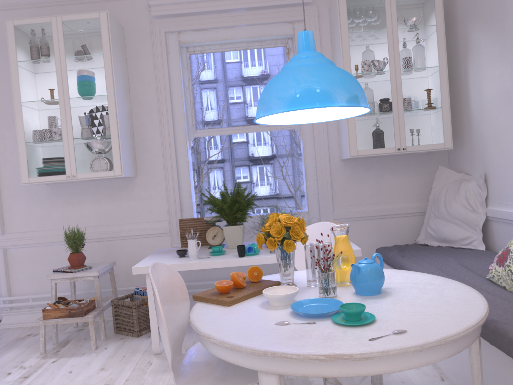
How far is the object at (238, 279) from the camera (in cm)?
202.0
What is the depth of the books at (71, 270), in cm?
350.5
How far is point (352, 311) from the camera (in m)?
1.489
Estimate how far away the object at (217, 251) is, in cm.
314.4
